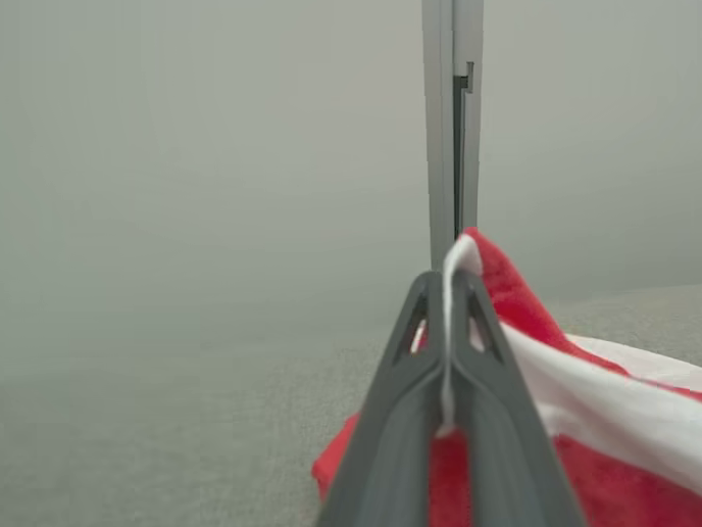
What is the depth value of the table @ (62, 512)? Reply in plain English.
Maybe 26.1 cm.
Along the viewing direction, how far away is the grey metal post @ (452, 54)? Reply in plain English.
52.2 cm.
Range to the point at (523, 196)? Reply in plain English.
I'd say 60.0 cm.
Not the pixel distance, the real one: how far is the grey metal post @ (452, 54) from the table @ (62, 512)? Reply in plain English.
It's about 49.4 cm.
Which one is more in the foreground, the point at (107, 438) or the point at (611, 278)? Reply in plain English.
The nearer one is the point at (107, 438).
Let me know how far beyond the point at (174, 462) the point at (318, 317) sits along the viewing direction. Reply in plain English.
Something like 38.8 cm.
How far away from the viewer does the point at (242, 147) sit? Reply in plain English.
Somewhere near 55.8 cm.
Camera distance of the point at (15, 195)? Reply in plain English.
Roughly 58.6 cm from the viewpoint.
